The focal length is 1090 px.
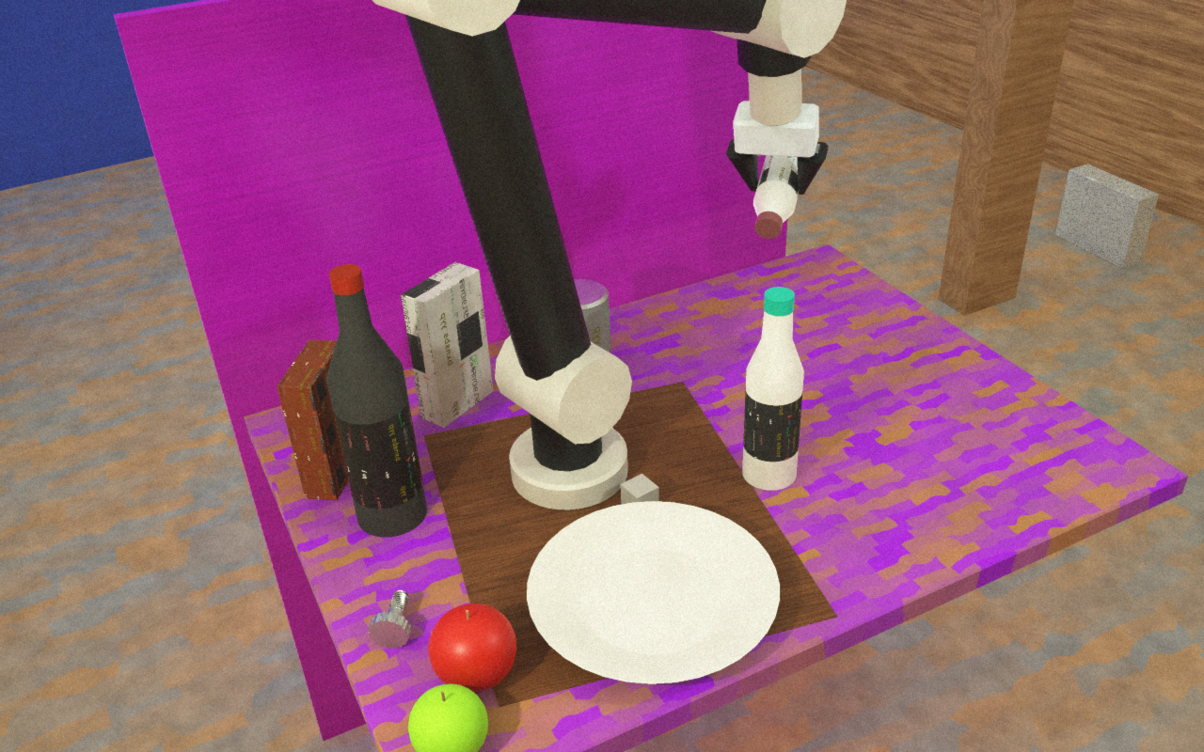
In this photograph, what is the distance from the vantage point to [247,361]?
145.9cm

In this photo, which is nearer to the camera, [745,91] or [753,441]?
[753,441]

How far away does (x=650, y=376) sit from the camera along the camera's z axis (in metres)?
1.40

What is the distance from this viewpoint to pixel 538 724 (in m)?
0.95

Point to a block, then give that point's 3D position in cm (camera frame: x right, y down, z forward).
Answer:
(639, 490), at (4.0, 12.2, 116.4)

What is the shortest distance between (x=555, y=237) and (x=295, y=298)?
55.6 centimetres

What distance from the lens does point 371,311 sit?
150.8cm

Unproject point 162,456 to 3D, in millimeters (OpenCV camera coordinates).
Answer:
(-1034, 189, 2565)

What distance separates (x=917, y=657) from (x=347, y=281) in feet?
4.55

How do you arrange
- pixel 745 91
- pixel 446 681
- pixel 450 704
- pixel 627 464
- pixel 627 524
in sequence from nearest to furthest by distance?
1. pixel 450 704
2. pixel 446 681
3. pixel 627 524
4. pixel 627 464
5. pixel 745 91

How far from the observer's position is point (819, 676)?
76.61 inches

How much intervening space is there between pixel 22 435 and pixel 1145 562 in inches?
100.16

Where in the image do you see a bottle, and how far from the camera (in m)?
(773, 399), 1.131 m

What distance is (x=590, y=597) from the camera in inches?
42.18

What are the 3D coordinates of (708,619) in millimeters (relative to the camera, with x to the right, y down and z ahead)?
(102, 233, 1040)

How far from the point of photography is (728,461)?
1246mm

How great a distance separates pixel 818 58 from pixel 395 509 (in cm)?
390.2

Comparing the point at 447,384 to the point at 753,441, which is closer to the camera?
the point at 753,441

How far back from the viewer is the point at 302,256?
1422mm
